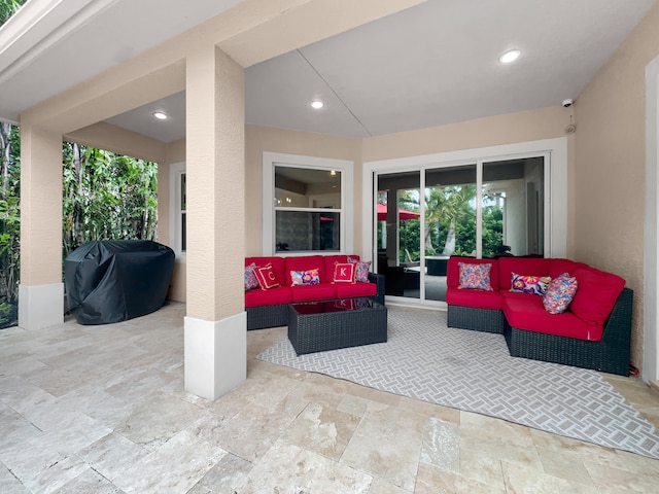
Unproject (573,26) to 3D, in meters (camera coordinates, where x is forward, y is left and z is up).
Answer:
(2.14, -2.01, 1.82)

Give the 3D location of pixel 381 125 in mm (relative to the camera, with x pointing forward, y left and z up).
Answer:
(4047, -810, 1901)

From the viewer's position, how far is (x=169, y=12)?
1790mm

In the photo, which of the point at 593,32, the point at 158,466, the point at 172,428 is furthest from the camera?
the point at 593,32

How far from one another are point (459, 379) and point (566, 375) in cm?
92

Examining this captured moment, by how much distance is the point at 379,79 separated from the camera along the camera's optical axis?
2861 millimetres

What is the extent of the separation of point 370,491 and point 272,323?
92.2 inches

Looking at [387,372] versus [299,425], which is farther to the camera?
[387,372]

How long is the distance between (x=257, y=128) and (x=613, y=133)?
429cm

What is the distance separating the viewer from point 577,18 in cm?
206

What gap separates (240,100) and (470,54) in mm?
2168

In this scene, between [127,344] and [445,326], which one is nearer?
[127,344]

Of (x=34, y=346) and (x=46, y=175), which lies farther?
(x=46, y=175)

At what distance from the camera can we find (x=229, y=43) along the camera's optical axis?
5.91 ft

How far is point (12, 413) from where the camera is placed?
5.62 feet

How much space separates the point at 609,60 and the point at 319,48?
282 centimetres

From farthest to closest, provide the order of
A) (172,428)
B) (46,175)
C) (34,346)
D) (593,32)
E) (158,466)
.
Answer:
(46,175), (34,346), (593,32), (172,428), (158,466)

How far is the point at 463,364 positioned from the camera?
2377 millimetres

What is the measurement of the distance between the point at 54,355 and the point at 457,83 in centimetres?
508

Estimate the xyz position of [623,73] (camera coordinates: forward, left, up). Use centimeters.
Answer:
(235, -266, 157)

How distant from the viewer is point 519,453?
4.56ft

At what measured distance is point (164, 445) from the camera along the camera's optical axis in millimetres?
1442

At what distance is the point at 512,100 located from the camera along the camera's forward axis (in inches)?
130
